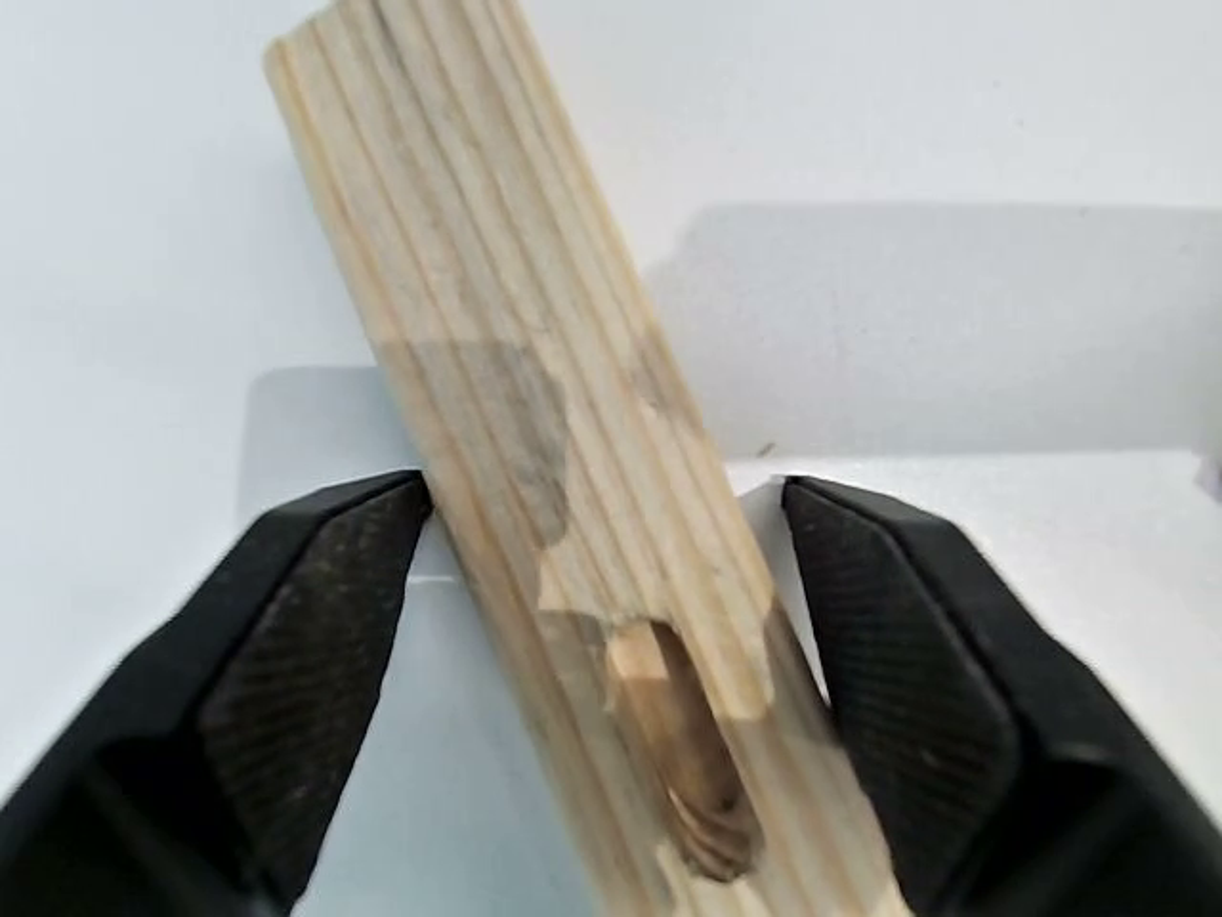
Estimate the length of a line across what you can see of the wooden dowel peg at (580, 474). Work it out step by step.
Real span ≈ 4.2 cm
Endpoints: (451, 530), (700, 423)
Span in the image = √((700 - 451)² + (530 - 423)²) = 271 px
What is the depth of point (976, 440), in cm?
10.3
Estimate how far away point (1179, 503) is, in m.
0.101
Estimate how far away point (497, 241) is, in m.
0.091
